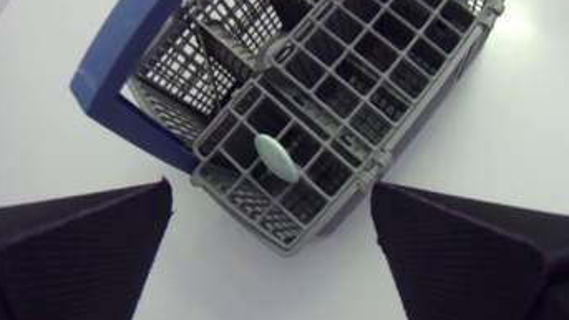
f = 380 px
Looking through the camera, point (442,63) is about 18 cm away.
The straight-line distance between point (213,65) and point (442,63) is 16 cm.
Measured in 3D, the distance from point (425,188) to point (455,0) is 15 cm.
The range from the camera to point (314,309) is 28 cm.
